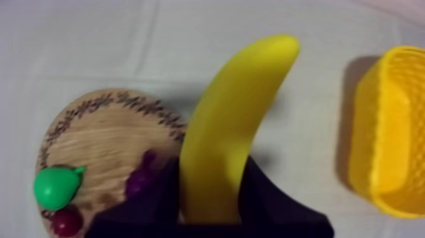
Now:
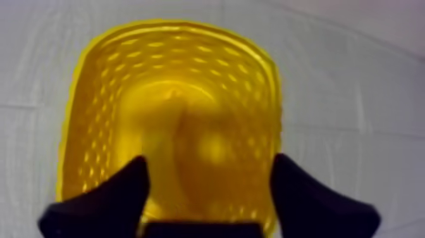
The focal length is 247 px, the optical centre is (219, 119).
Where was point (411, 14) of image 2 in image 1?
out of view
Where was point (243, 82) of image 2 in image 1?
out of view
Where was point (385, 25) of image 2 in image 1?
out of view
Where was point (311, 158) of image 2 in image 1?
out of view
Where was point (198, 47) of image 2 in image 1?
[415, 64]
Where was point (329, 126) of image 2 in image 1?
out of view
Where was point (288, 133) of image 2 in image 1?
out of view
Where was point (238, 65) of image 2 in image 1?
out of view
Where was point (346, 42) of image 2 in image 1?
out of view
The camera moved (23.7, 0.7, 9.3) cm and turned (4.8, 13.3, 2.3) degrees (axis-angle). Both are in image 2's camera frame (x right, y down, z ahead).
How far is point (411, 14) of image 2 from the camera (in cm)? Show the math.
Same point in image 1: out of view, so can't triangulate
Depth by eye ≈ 33.8 cm
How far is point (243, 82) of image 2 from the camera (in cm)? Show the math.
Same point in image 1: out of view, so can't triangulate
Depth by eye ≈ 26.2 cm
